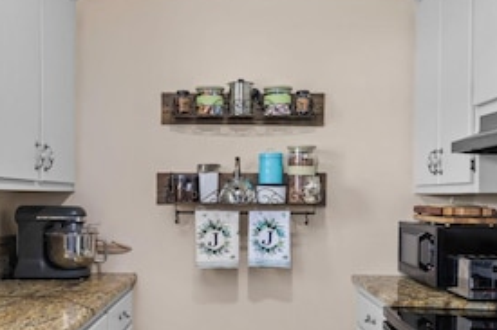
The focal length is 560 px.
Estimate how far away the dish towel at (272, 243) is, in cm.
280.1
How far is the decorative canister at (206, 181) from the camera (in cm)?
281.6
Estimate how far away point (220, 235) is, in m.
2.830
